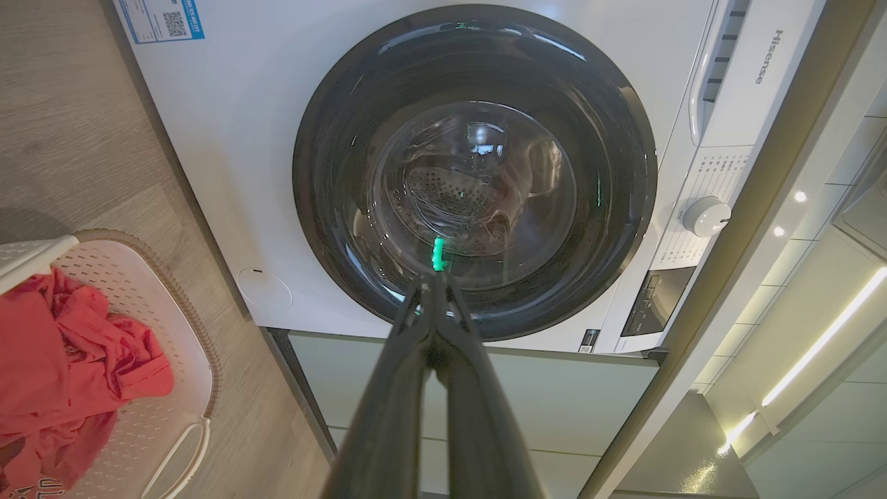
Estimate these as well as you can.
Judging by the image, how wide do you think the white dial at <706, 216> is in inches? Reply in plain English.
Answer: roughly 2.0 inches
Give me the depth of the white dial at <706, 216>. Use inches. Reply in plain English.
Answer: 16.9 inches, roughly.
